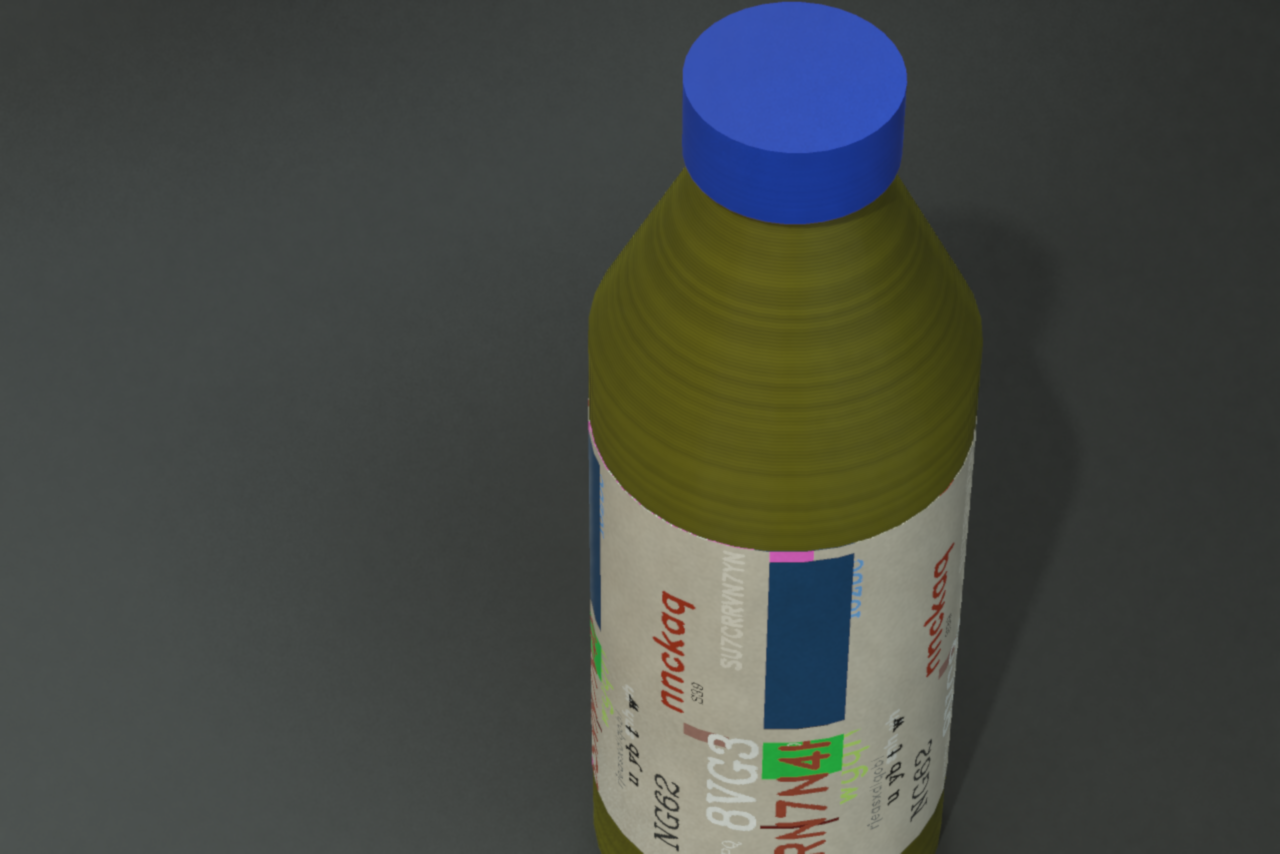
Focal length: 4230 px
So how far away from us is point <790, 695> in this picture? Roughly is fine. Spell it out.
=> Sixty-two centimetres.
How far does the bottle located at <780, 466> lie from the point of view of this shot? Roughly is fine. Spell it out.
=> Fifty-eight centimetres.
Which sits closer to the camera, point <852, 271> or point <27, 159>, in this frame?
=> Point <852, 271>.
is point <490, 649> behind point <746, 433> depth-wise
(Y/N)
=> Y.
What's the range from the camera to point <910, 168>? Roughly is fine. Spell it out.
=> Seventy-nine centimetres.
